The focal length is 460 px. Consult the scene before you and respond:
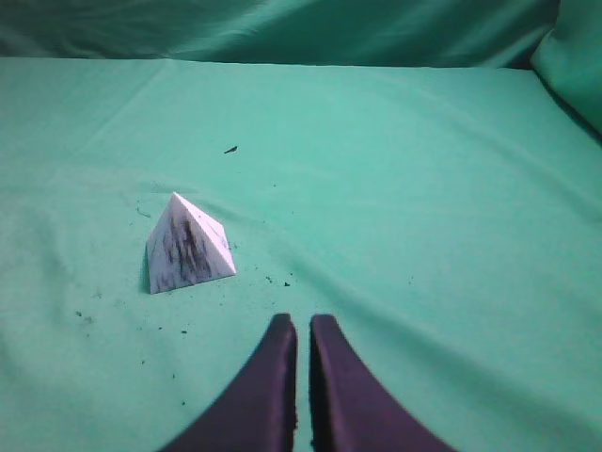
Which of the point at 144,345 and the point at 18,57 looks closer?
the point at 144,345

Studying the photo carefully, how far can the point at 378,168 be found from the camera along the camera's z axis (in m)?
0.418

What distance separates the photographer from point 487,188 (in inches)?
15.07

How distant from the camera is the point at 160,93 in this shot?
0.582 m

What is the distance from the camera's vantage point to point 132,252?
1.126ft

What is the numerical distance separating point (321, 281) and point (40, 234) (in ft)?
0.744

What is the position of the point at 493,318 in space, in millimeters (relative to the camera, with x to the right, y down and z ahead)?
(114, 66, 278)

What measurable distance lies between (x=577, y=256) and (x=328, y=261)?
168 mm

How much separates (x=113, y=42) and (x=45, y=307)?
1.528 feet

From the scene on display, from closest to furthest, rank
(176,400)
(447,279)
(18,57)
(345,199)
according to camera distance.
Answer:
(176,400), (447,279), (345,199), (18,57)

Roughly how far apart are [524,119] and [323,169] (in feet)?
0.730

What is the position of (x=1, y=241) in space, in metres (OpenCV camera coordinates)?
(-0.234, 0.025, 0.361)

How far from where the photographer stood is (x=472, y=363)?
255 millimetres

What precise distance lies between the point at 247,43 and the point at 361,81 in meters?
0.175

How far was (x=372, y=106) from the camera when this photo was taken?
0.518 m

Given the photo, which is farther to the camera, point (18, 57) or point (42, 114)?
point (18, 57)

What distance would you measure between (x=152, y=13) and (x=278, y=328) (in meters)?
0.623

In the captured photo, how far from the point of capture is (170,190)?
0.407 meters

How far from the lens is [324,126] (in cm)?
48.6

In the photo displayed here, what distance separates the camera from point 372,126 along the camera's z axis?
479mm

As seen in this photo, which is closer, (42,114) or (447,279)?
(447,279)

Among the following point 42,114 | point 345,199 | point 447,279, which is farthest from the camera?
point 42,114

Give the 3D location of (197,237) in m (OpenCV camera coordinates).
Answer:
(-0.068, 0.018, 0.297)
